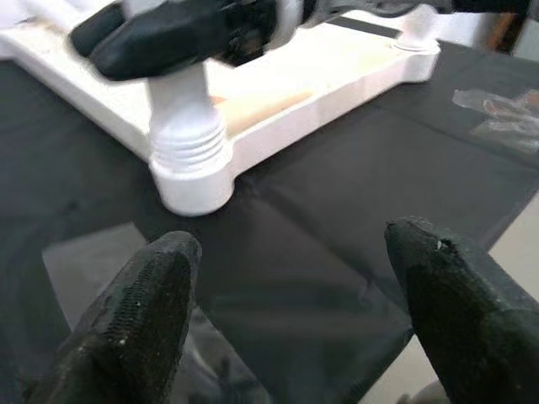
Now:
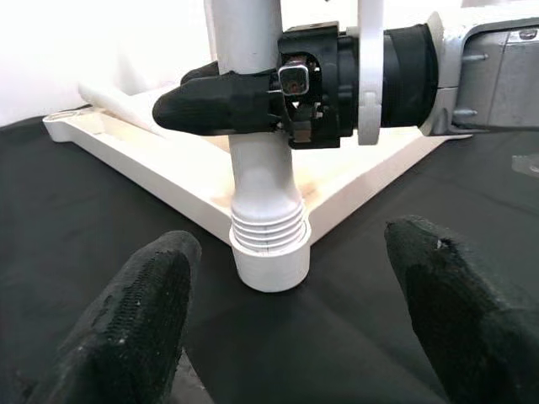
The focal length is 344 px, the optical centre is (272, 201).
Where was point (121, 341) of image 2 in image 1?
on the gripper
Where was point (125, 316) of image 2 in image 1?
on the gripper
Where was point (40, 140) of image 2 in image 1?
out of view
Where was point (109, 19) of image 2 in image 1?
out of view
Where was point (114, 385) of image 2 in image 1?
on the gripper
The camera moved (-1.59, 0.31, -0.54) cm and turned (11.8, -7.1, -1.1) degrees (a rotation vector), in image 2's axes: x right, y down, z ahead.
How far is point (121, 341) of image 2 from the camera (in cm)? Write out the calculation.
Same point in image 1: it moves with the camera, so can't triangulate
Estimated depth ~ 6.0 cm
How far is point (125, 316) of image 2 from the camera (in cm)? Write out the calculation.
Same point in image 1: it moves with the camera, so can't triangulate
Estimated depth ~ 6.4 cm
